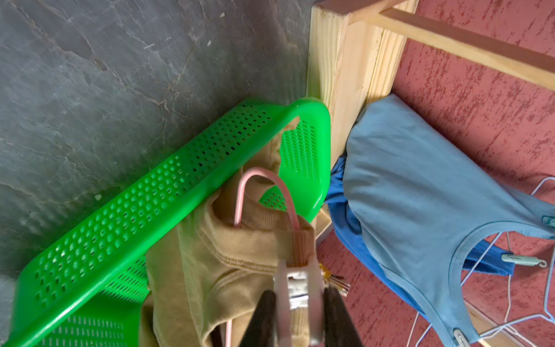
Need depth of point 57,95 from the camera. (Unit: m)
0.203
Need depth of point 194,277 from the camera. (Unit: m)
0.207
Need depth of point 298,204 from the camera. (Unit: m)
0.459
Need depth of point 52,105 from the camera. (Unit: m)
0.204
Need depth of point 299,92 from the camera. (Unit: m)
0.405
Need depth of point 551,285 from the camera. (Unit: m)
0.551
